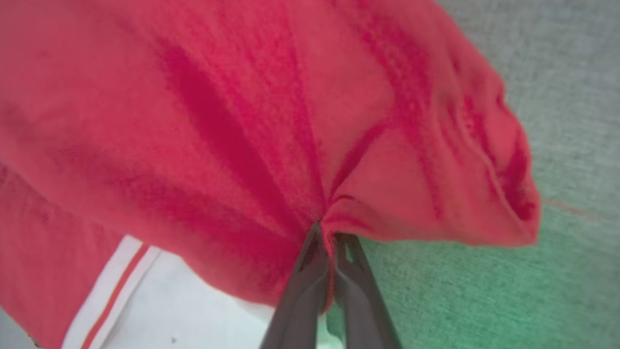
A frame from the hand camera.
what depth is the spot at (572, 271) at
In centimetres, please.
approximately 7 centimetres

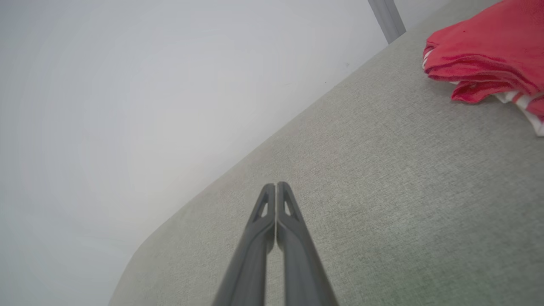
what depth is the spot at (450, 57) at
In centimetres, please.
approximately 17 centimetres

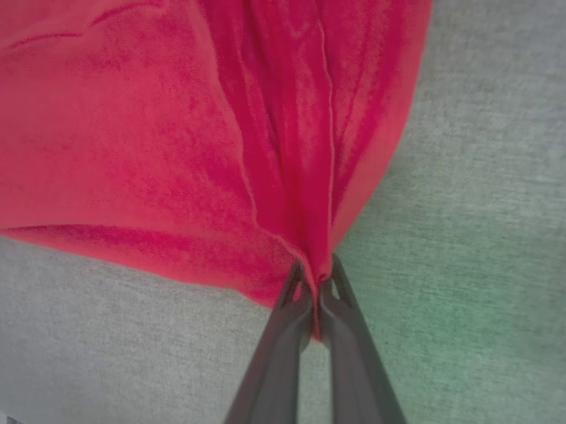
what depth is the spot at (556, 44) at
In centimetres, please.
approximately 8 centimetres

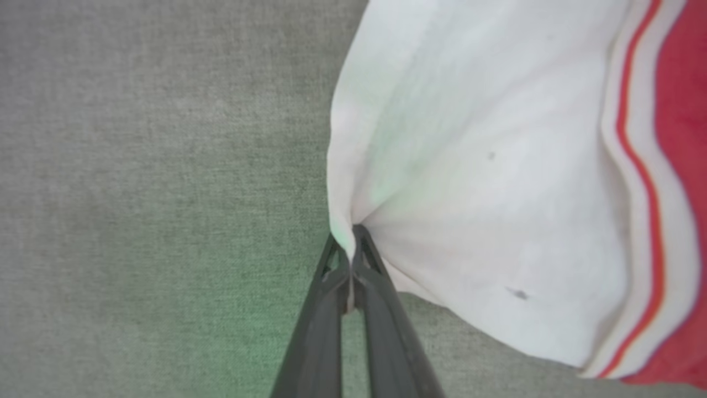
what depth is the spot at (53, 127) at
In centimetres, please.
approximately 9 centimetres

